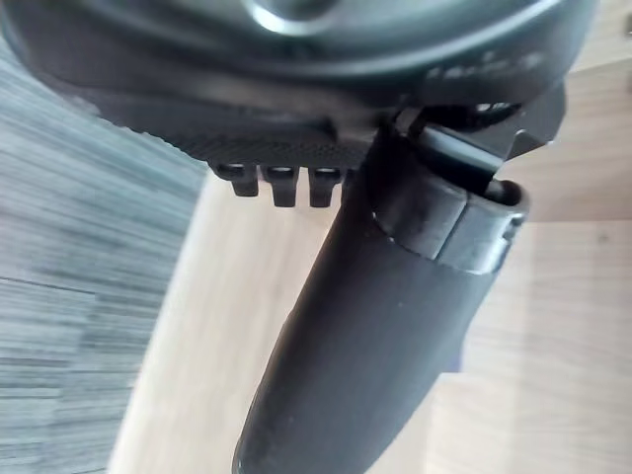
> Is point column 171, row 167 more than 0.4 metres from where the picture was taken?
yes
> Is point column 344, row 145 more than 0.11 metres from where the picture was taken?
no
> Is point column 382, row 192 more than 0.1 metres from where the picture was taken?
no
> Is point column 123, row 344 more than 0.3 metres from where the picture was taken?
yes
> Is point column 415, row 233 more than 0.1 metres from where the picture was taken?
no
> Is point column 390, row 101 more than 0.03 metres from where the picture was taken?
yes
